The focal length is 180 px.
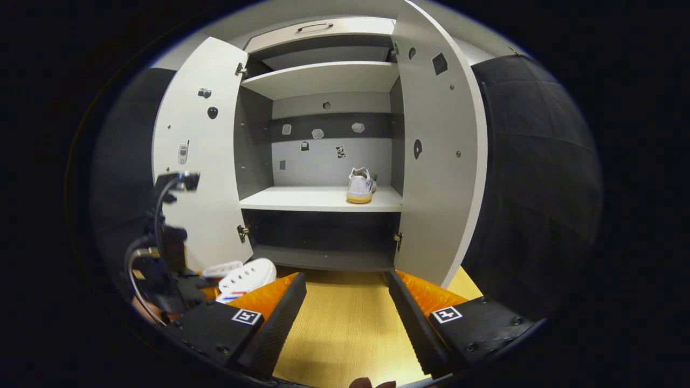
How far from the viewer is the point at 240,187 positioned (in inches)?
18.07

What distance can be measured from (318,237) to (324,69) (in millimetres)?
653

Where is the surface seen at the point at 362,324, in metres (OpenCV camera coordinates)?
(0.045, 0.395, 0.353)

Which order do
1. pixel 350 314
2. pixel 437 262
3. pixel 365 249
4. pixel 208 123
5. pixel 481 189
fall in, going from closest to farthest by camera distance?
pixel 481 189 → pixel 437 262 → pixel 208 123 → pixel 350 314 → pixel 365 249

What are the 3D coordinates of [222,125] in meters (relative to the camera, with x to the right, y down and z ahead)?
(-0.321, -0.215, 0.324)

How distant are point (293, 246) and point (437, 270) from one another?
490 mm

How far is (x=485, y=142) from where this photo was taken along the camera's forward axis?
0.396 feet

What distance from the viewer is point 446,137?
0.596ft

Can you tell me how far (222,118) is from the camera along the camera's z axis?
0.316m

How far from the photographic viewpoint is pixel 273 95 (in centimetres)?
52.4

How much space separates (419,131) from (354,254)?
43.8cm

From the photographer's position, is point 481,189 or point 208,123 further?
point 208,123

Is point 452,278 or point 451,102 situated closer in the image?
point 451,102

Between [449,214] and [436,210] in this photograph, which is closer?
[449,214]

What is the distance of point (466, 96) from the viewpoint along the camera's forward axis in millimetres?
116

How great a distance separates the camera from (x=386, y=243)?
581 millimetres

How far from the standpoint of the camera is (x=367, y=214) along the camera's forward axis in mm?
730

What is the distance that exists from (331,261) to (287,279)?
0.389m

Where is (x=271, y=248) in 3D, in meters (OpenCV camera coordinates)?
(-0.263, 0.202, 0.546)

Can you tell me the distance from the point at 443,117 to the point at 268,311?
0.284m

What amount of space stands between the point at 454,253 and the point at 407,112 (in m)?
0.325

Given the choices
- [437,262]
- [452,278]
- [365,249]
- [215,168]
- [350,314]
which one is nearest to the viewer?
[452,278]

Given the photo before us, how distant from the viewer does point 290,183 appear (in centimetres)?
71.1
